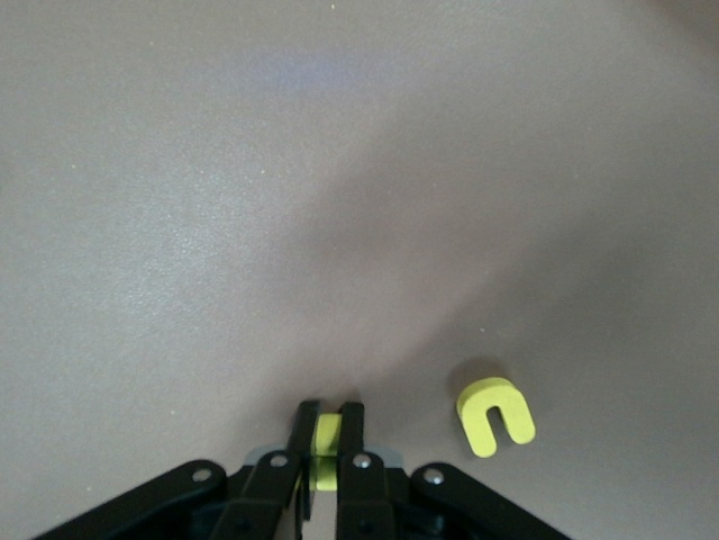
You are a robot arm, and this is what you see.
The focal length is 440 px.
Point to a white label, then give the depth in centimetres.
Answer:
There isn't a white label in this view.
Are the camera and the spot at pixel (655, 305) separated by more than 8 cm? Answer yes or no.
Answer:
yes
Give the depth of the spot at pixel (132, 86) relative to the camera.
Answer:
14.7 cm
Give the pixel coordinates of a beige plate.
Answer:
I'd need a view that shows the beige plate, and this one doesn't.
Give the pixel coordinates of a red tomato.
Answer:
I can't spot any red tomato.
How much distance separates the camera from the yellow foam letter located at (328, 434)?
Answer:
14.6 cm
